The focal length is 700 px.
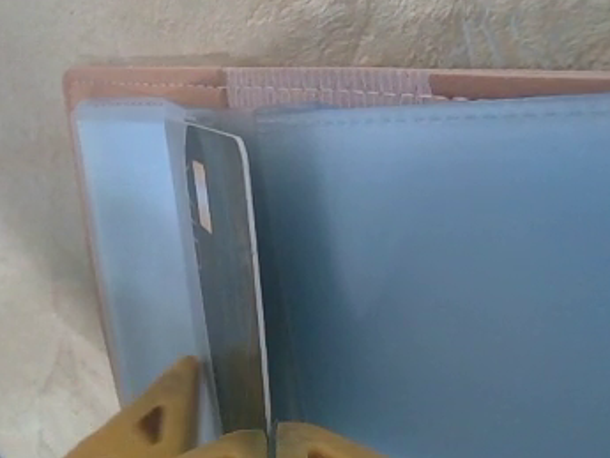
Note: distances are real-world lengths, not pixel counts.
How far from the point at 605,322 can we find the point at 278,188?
0.161 ft

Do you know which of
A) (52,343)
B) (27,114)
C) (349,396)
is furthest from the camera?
(52,343)

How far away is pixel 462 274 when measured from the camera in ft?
0.268

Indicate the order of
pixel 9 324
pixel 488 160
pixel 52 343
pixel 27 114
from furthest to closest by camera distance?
pixel 9 324 > pixel 52 343 > pixel 27 114 > pixel 488 160

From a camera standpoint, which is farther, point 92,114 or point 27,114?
point 27,114

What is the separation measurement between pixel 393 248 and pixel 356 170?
0.011 meters

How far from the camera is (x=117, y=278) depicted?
0.152m

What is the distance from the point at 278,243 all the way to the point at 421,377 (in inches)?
1.18

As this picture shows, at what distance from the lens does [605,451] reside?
0.248 ft

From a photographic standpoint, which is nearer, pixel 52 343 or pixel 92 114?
pixel 92 114

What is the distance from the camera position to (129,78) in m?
0.143

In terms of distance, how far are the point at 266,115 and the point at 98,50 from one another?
64mm

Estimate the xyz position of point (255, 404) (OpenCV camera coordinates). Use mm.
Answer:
(-8, 27, 106)

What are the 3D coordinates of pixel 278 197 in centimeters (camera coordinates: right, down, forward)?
(-0.4, -0.5, 10.4)

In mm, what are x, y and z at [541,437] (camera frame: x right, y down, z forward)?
(27, 24, 80)

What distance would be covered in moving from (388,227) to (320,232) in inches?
0.52

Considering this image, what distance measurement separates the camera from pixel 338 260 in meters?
0.097

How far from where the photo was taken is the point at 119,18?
0.458 ft

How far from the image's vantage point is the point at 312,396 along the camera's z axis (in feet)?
0.360

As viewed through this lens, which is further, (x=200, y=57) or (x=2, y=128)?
(x=2, y=128)

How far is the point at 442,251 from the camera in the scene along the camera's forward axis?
0.271 feet

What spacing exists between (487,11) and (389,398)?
5.2 cm

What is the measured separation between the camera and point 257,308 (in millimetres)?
103
